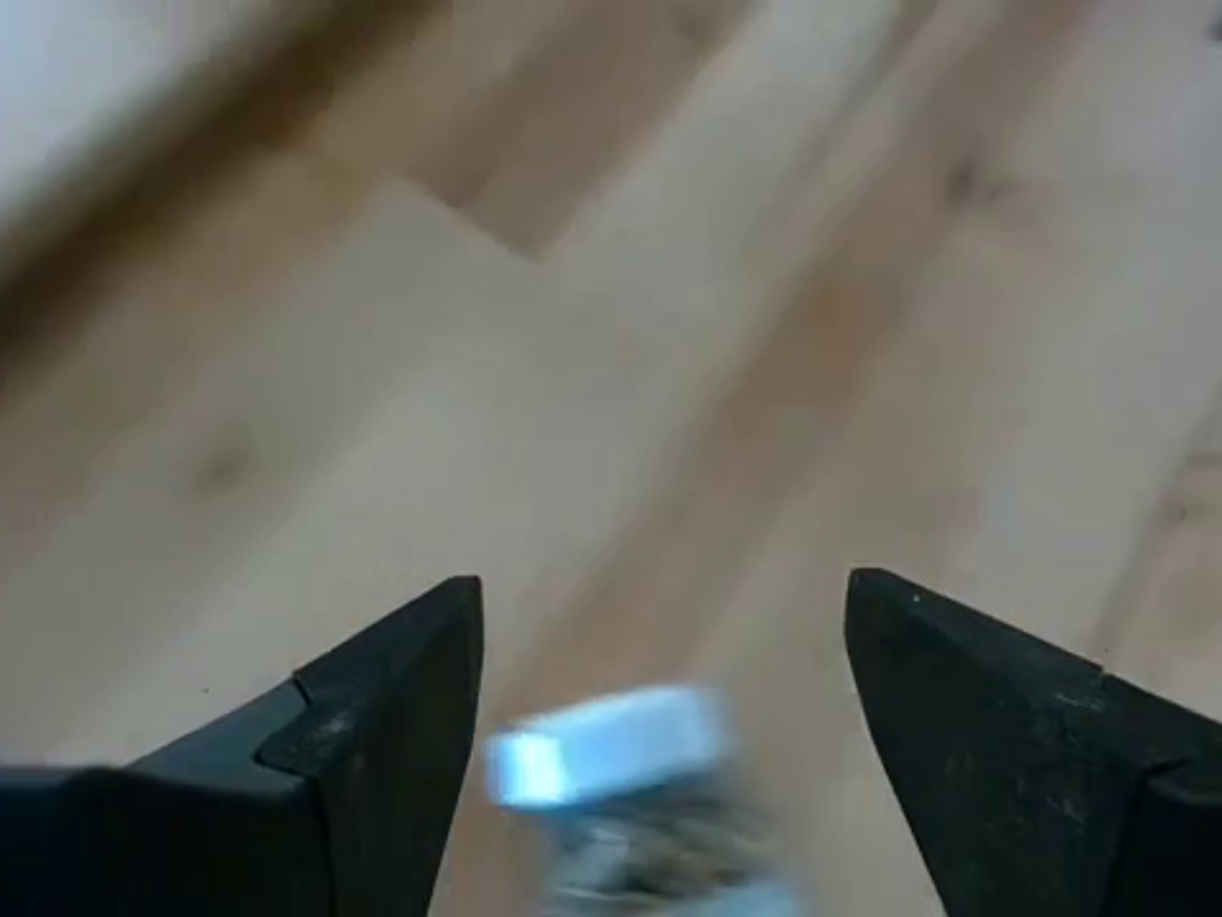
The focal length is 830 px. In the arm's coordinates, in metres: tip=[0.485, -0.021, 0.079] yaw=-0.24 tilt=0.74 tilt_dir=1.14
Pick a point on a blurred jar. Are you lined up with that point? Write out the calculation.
Blurred jar: pixel (614, 778)
Where the gripper would land if it went straight down: (570, 682)
Offset right in the picture: about 0.010 m
Offset up in the picture: about -0.020 m
Picture right, in the arm's axes = (cos(yaw), sin(yaw)) = (cos(-0.24), sin(-0.24)) = (0.971, -0.238)
Picture up, in the arm's axes = (-sin(yaw), cos(yaw)) = (0.238, 0.971)
Move = offset right * picture right + offset up * picture up = 0.010 * (0.971, -0.238) + (-0.020) * (0.238, 0.971) = (0.005, -0.022) m
Target = tip + move = (0.485, -0.021) + (0.005, -0.022) = (0.490, -0.043) m
Length of the move = sqrt(0.005^2 + (-0.022)^2) = 0.023 m
Lined up (within 0.02 m)? 0.023 >= 0.02, so no
